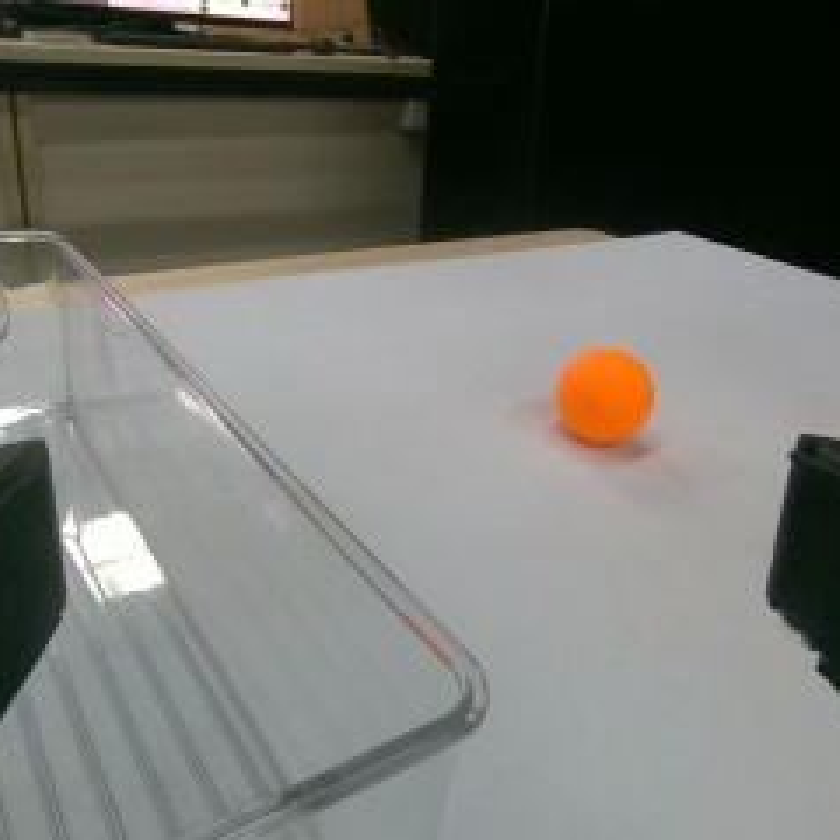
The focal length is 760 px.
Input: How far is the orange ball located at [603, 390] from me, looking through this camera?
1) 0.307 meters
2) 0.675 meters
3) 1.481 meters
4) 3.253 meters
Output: 1
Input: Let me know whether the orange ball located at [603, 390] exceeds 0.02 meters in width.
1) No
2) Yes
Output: 2
